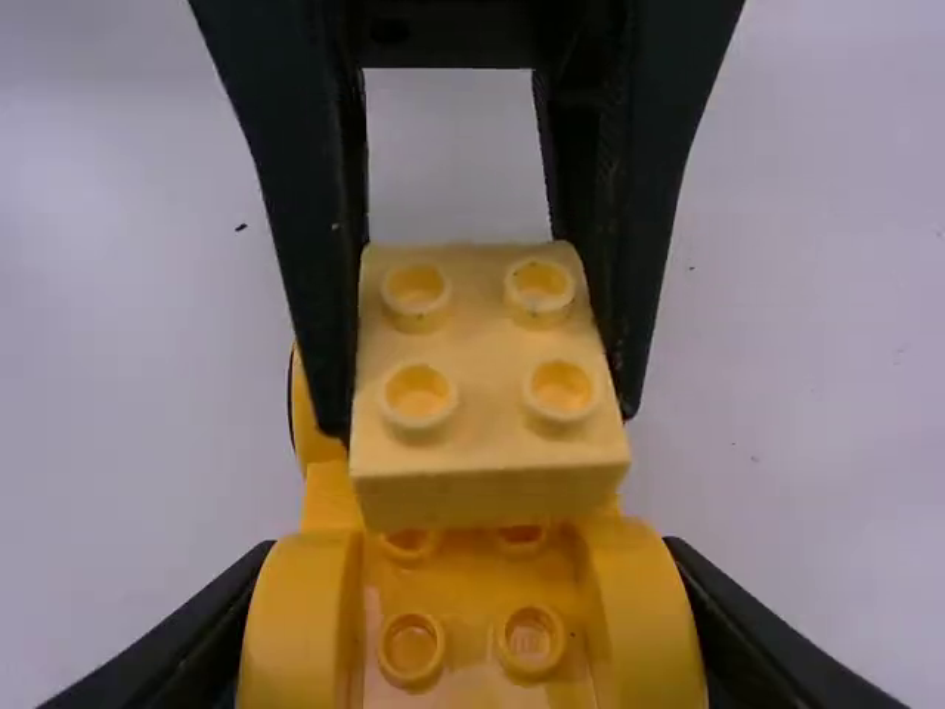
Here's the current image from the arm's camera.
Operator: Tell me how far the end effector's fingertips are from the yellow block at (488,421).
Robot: The distance separating the yellow block at (488,421) from the fingertips is 3.7cm.
